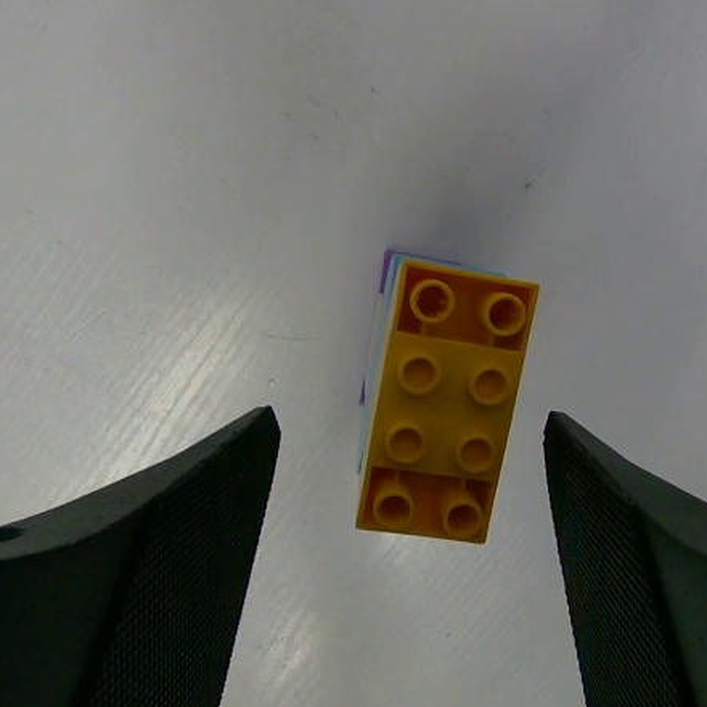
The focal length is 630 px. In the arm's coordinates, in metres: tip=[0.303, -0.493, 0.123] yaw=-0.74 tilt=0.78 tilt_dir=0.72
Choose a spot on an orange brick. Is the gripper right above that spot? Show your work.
Orange brick: pixel (444, 399)
Spot straight below the gripper: (408, 421)
Offset right in the picture ≈ 0.007 m
Offset up in the picture ≈ 0.007 m
Picture right, in the arm's axes = (cos(yaw), sin(yaw)) = (cos(-0.74), sin(-0.74)) = (0.738, -0.674)
Picture up, in the arm's axes = (-sin(yaw), cos(yaw)) = (0.674, 0.738)
Move = offset right × picture right + offset up × picture up = 0.007 × (0.738, -0.674) + 0.007 × (0.674, 0.738) = (0.010, 0.000) m
New position = tip + move = (0.303, -0.493) + (0.010, 0.000) = (0.313, -0.493) m
Distance to move = √(0.010² + 0.000²) = 0.010 m
Lined up (within 0.02 m)? 0.010 < 0.02, so yes
